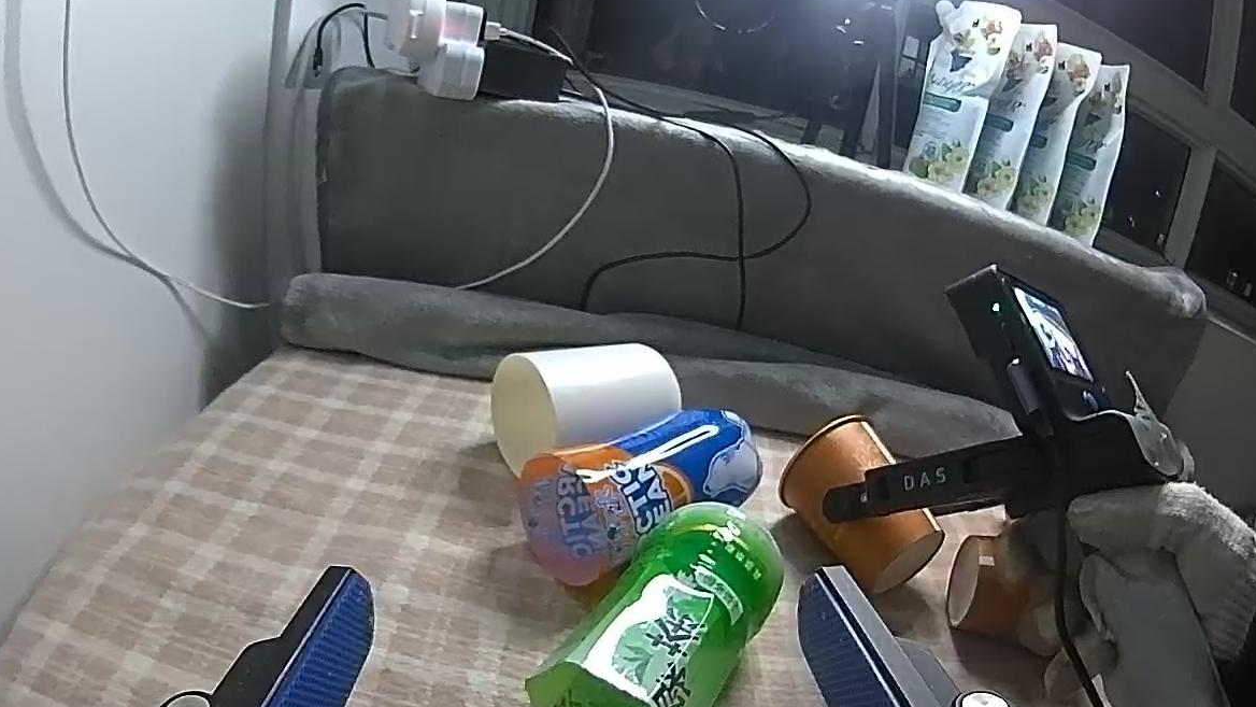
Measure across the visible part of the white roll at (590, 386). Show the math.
Real size ≈ 10.9 cm
Opposite edges: (492, 423), (665, 358)
Size in the image = sqrt((665 - 492)^2 + (423 - 358)^2) = 185 px
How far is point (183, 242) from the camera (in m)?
0.40
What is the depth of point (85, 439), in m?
0.32
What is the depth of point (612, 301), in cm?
50.5
